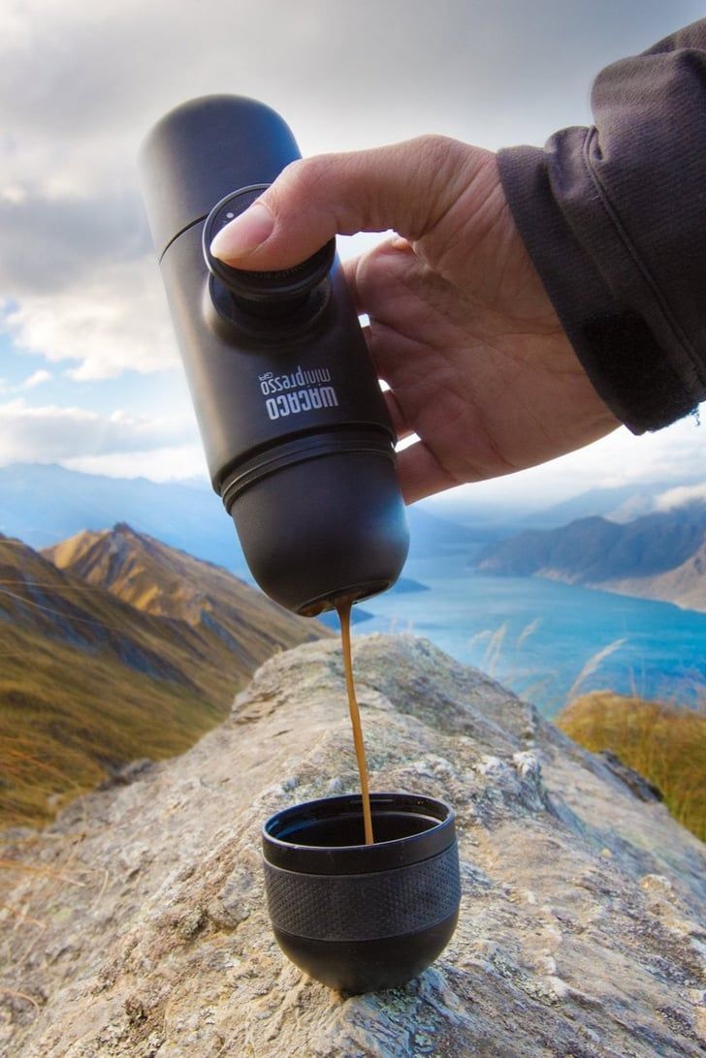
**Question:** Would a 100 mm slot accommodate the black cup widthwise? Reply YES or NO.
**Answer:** YES

